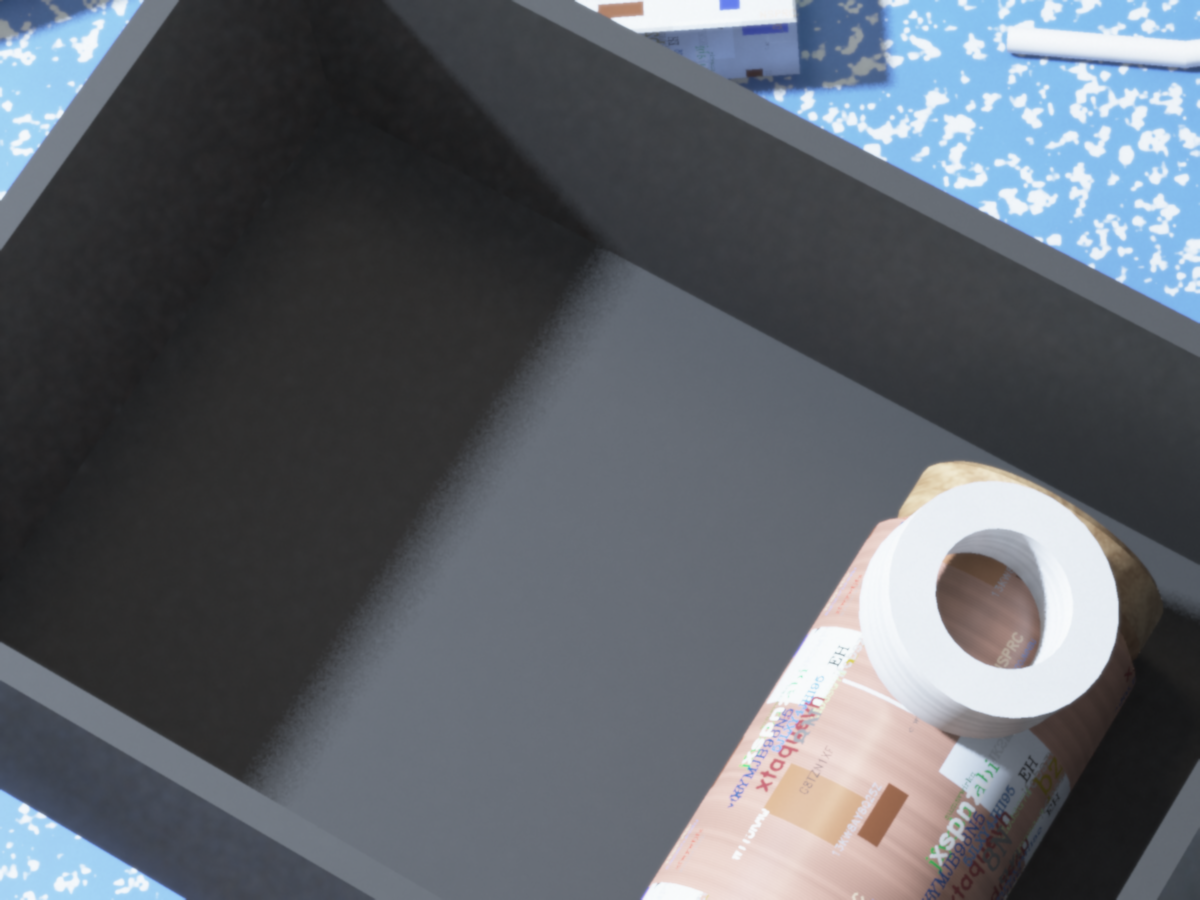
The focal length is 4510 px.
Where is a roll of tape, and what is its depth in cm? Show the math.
Pixel: (1050, 576)
Edges: (886, 687), (1090, 534)
Size in the image = √((1090 - 886)² + (687 - 534)²) = 255 px
Physical size ≈ 5.7 cm
Distance = focal length × physical size / size in the image = 4510 × 5.7 / 255 = 100.8 cm
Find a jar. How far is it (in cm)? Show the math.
Pixel: (891, 774)
Edges: (791, 660), (1050, 823)
Size in the image = √((1050 - 791)² + (823 - 660)²) = 306 px
Physical size ≈ 6.9 cm
Distance = focal length × physical size / size in the image = 4510 × 6.9 / 306 = 101.7 cm
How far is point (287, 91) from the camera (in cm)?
111.1
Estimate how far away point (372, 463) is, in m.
1.104
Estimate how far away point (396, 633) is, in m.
1.087
